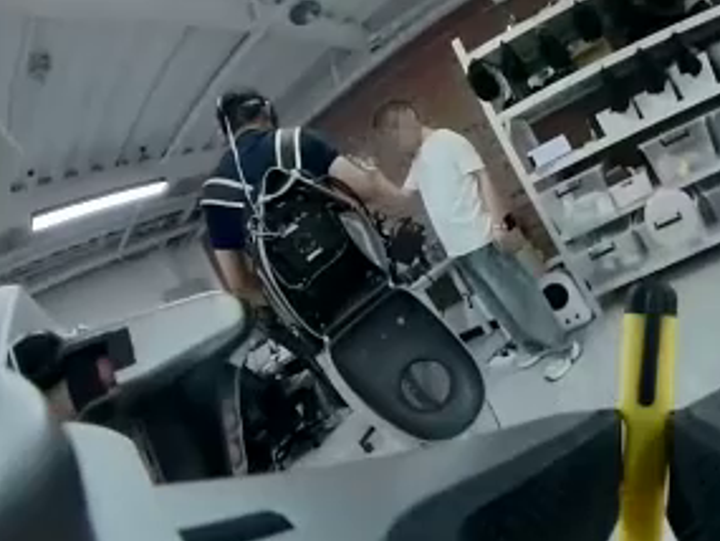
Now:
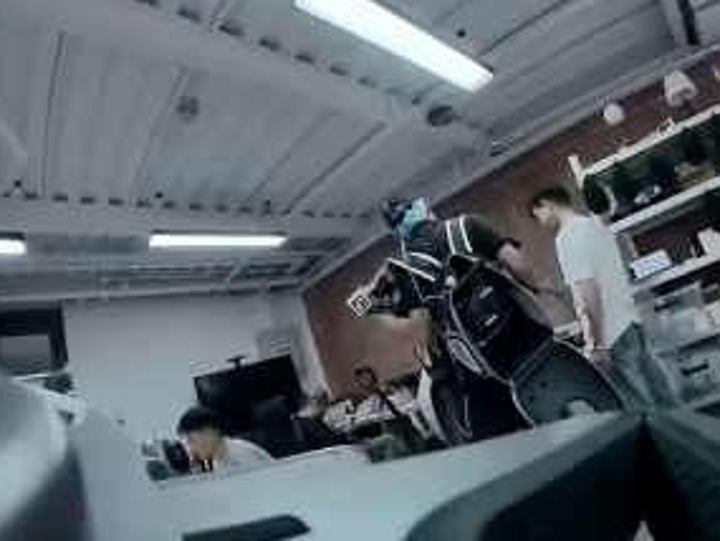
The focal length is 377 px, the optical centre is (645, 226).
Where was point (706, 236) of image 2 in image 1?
[605, 117]
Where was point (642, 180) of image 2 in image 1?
[534, 62]
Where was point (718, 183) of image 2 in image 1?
[615, 59]
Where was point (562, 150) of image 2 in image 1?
[446, 35]
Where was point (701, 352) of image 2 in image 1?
[607, 235]
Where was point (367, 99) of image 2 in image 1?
[226, 8]
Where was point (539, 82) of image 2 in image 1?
out of view
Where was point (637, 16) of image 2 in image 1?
out of view
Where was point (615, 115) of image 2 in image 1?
out of view
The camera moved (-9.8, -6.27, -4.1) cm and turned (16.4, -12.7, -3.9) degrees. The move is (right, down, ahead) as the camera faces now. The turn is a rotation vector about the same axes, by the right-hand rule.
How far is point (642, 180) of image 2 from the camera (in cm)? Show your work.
In image 1: (534, 62)
Lens distortion: too large to triangulate
Estimated depth: about 251.7 cm
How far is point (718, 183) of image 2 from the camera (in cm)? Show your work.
In image 1: (615, 59)
Lens distortion: too large to triangulate
Estimated depth: about 228.5 cm
